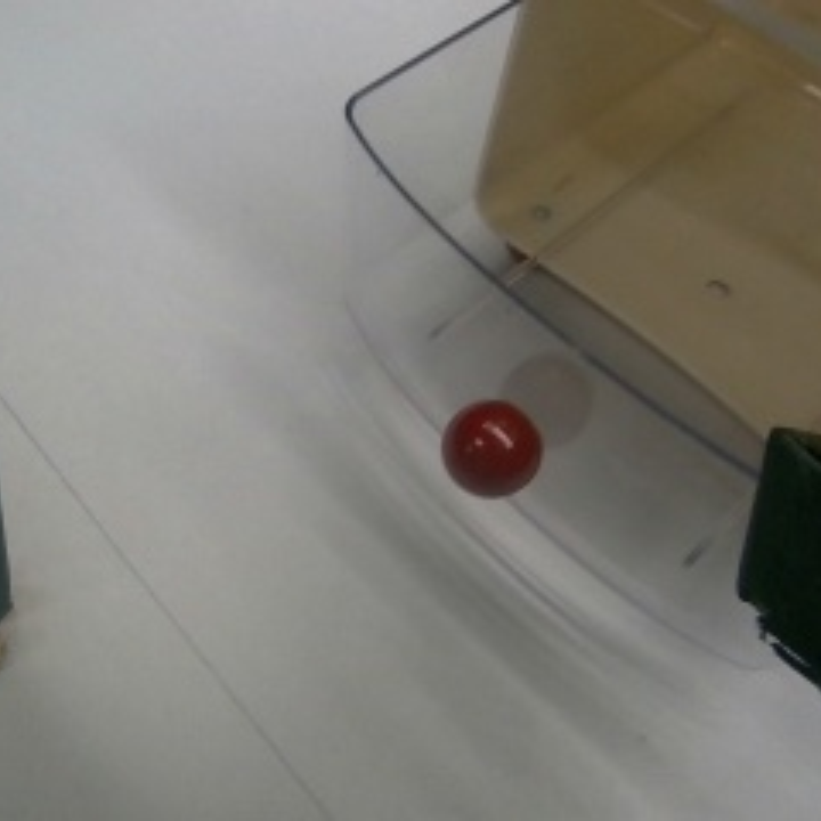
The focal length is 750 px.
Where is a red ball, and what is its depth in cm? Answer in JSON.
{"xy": [494, 439], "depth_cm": 12.9}
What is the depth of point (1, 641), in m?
0.172
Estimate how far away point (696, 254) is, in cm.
19.1
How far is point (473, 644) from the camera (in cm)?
16.8
